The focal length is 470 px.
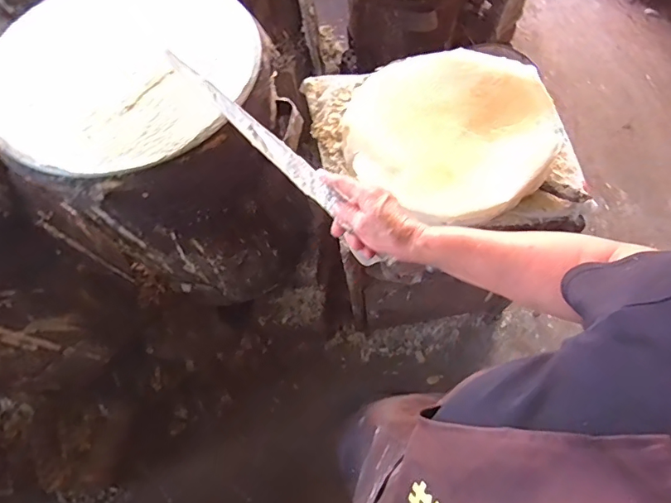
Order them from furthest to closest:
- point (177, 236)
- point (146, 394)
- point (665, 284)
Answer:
point (146, 394) → point (177, 236) → point (665, 284)

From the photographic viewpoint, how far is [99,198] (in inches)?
25.50

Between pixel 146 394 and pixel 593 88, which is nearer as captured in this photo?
pixel 146 394

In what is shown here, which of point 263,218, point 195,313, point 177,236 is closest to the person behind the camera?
point 177,236

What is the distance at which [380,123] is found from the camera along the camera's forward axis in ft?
2.681

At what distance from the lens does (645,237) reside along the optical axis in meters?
1.410

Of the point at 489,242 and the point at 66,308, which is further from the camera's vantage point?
the point at 66,308

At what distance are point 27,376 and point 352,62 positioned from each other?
118.9 cm

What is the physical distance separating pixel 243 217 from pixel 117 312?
0.438m

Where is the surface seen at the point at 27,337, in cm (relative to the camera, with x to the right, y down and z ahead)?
(-52.7, 14.1, 90.7)

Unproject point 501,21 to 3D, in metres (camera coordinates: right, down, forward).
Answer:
(0.601, -0.831, 1.552)

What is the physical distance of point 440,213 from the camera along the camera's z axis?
797 millimetres

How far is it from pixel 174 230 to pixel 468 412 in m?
0.600

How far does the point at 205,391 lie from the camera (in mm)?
1385

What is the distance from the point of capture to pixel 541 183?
74.8cm

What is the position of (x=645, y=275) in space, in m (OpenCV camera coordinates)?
(0.212, 0.016, 0.303)

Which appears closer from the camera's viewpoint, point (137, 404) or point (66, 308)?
point (66, 308)

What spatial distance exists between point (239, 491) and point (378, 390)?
0.421 meters

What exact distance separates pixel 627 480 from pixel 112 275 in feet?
3.498

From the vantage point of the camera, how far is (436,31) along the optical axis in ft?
4.538

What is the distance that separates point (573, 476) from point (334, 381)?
1.182 meters

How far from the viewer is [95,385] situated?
3.986 ft

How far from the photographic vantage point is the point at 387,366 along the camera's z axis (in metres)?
1.386
